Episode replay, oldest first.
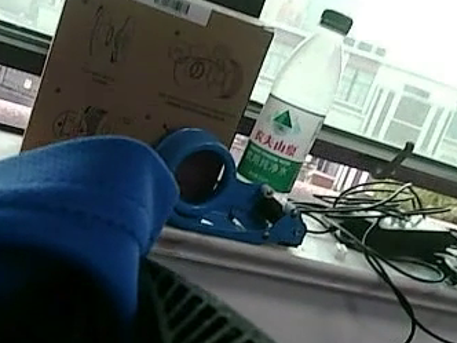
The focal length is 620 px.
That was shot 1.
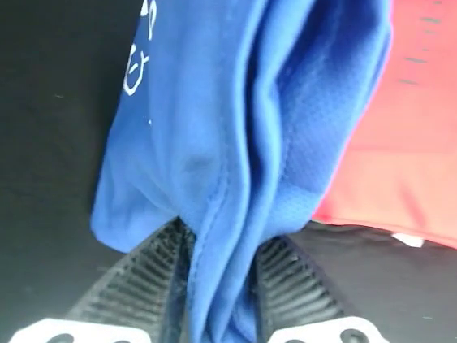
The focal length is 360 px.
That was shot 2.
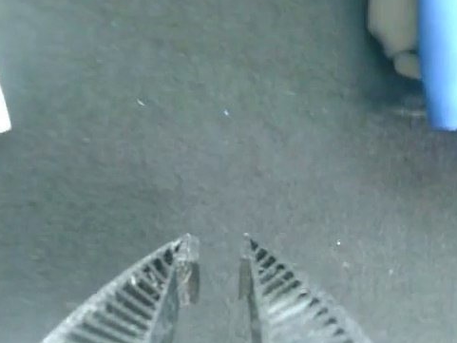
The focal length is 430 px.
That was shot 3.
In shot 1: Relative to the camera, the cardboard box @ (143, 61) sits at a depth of 22.4 inches.
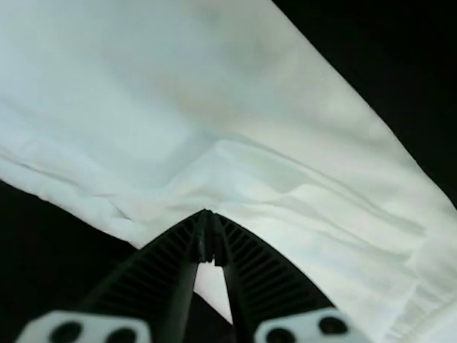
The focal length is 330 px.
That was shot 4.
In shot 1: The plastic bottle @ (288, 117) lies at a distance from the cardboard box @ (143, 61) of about 7.3 inches.
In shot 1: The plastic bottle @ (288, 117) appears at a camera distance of 26.8 inches.
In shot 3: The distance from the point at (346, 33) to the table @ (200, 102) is 3.0 inches.
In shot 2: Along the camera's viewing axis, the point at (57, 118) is 9.6 inches out.
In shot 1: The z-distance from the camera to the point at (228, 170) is 23.9 inches.
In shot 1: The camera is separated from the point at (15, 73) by 34.9 inches.
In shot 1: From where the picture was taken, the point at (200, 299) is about 4.6 inches away.
